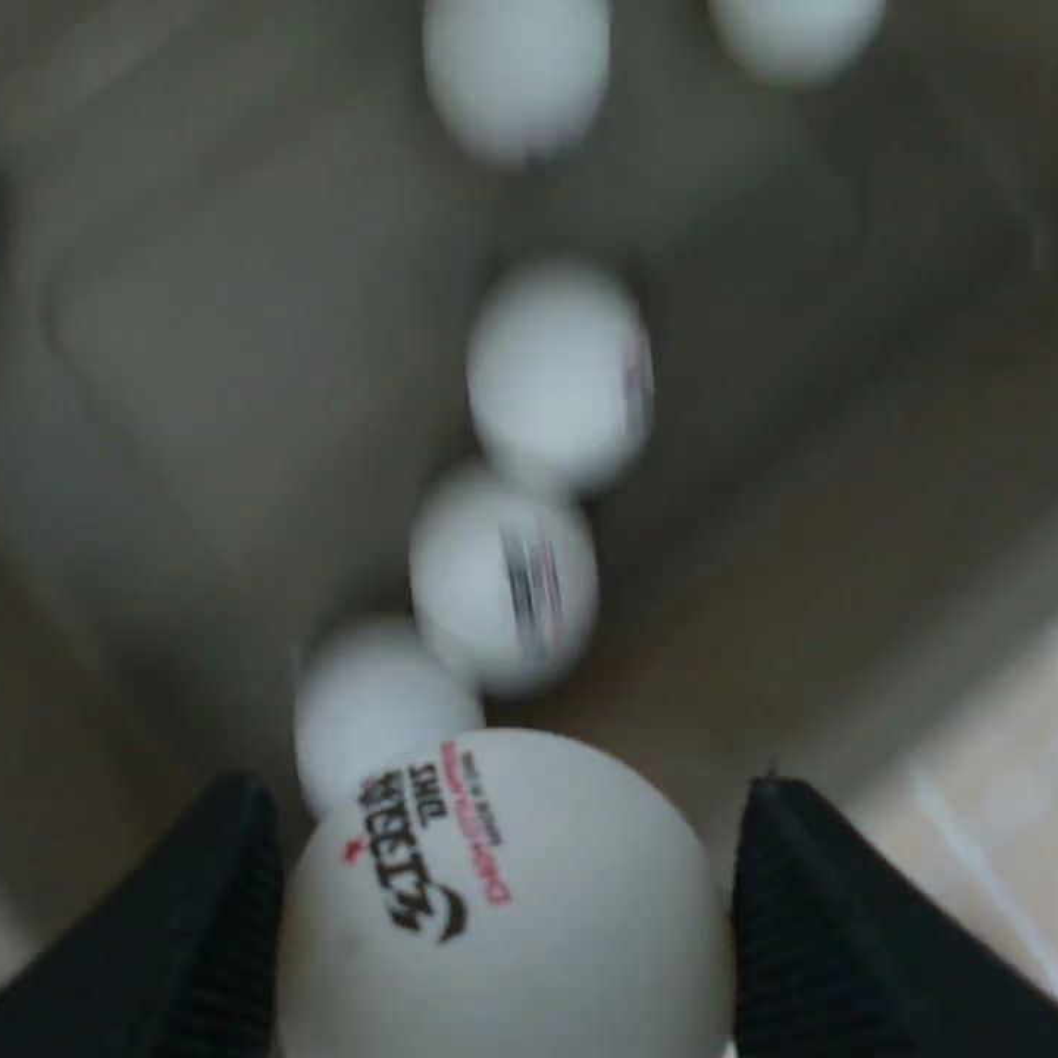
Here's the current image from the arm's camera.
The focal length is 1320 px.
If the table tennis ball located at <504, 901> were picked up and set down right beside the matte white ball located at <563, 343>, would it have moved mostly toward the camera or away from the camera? away from the camera
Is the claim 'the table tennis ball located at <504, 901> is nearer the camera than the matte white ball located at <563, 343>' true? yes
